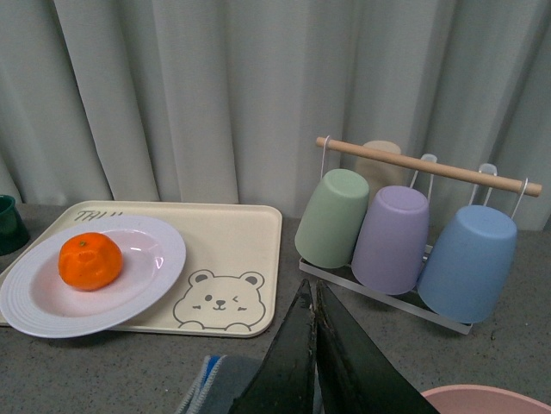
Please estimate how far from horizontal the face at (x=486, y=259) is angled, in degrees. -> 82
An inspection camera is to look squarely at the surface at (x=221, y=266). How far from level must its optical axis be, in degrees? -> 89
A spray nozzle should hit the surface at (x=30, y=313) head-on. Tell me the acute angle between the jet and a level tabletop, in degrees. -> 78
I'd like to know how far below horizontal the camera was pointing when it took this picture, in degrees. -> 32
